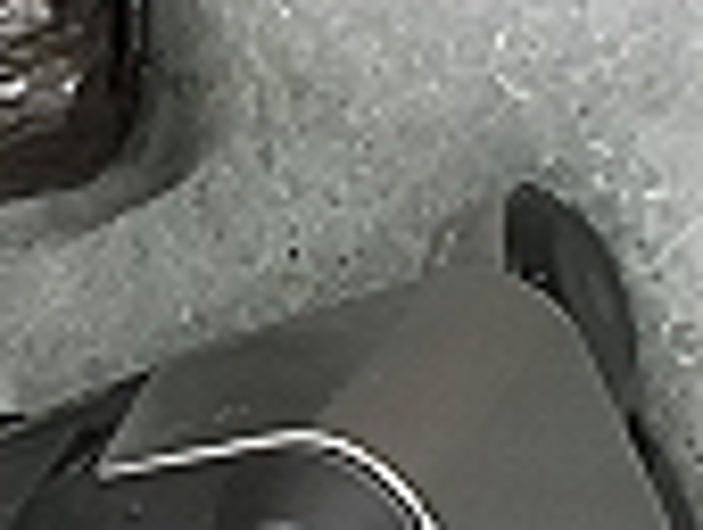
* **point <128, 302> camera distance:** 680 millimetres
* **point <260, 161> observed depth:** 558 millimetres
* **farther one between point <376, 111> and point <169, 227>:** point <169, 227>
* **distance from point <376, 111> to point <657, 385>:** 251 millimetres
